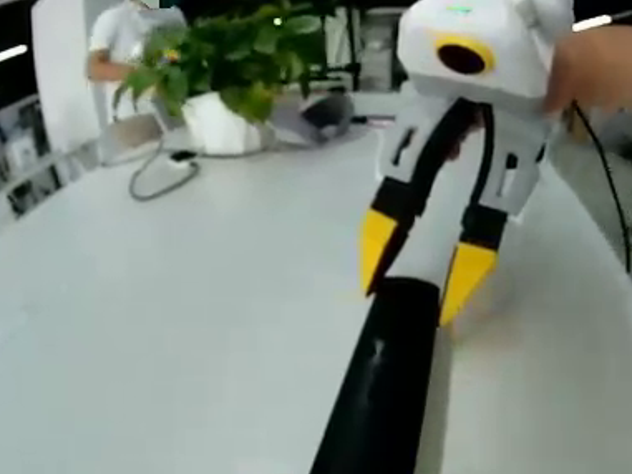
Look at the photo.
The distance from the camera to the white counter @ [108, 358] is 21.3 cm.
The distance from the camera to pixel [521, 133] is 16.2 cm.
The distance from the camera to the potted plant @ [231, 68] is 51.4 cm.
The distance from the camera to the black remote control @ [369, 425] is 11.2 cm.
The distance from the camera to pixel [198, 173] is 57.1 cm.
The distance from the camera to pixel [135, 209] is 47.7 cm.
